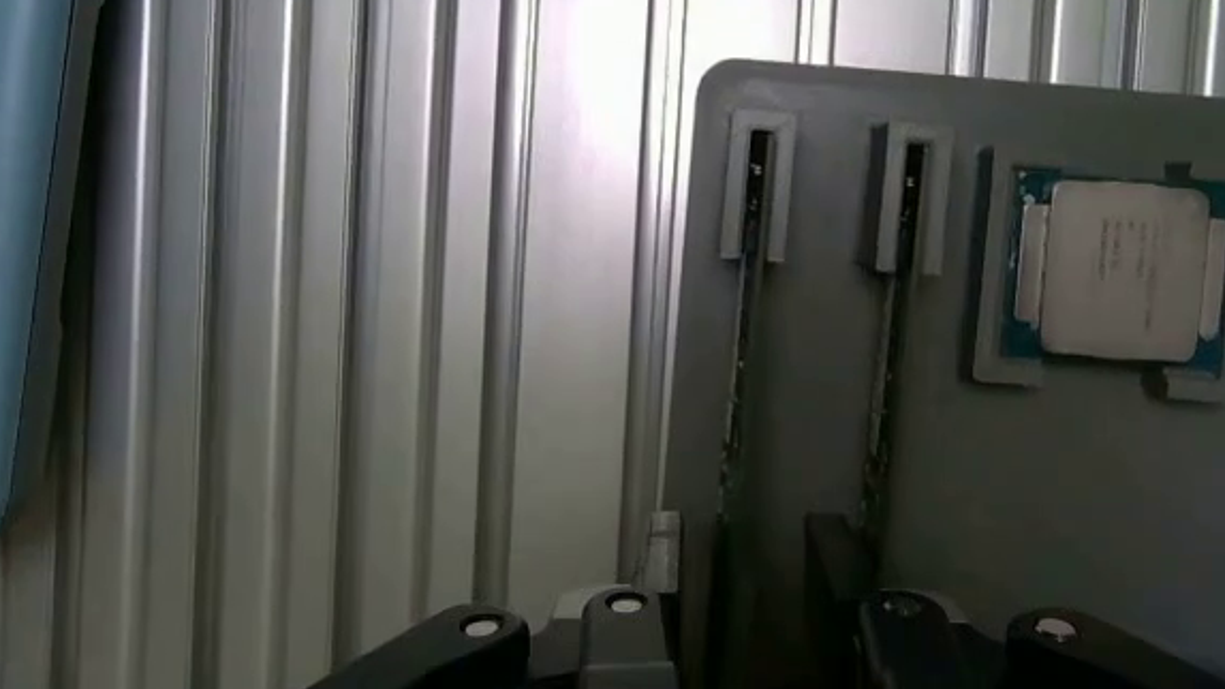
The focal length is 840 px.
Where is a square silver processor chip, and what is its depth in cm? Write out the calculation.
Location: (1121, 296)
Edges: (1116, 357), (1132, 182)
Apparent size = √((1132 - 1116)² + (357 - 182)²) = 176 px
Actual size ≈ 4.2 cm
Depth = focal length · actual size / apparent size = 840 · 4.2 / 176 = 20.0 cm
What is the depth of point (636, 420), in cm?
23.2
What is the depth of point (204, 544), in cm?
23.6
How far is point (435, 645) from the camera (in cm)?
9.8
